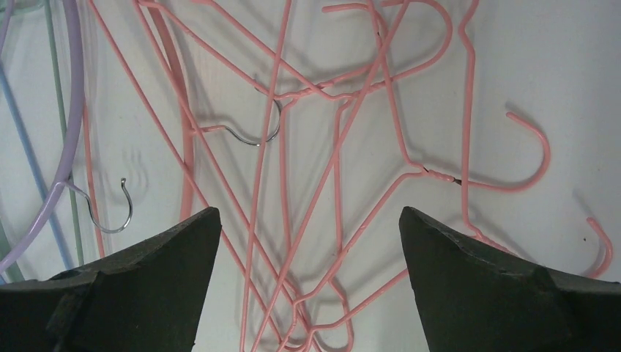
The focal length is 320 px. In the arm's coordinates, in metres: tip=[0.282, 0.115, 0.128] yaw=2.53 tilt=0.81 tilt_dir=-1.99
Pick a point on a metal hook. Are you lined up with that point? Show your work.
Metal hook: at (69, 185)
Spot straight below the gripper: (338, 181)
Gap right in the image ~ -0.272 m
Gap up in the image ~ -0.010 m
Image right, in the arm's axes = (cos(yaw), sin(yaw)) = (cos(2.53), sin(2.53)) = (-0.819, 0.574)
Image up, in the arm's axes = (-sin(yaw), cos(yaw)) = (-0.574, -0.819)
Move = gap right * image right + gap up * image up = -0.272 * (-0.819, 0.574) + (-0.010) * (-0.574, -0.819) = (0.229, -0.148) m
Target = tip + move = (0.282, 0.115) + (0.229, -0.148) = (0.511, -0.033) m
Distance to move = sqrt(0.229**2 + (-0.148)**2) = 0.273 m
Lined up (within 0.02 m)? 0.273 >= 0.02, so no
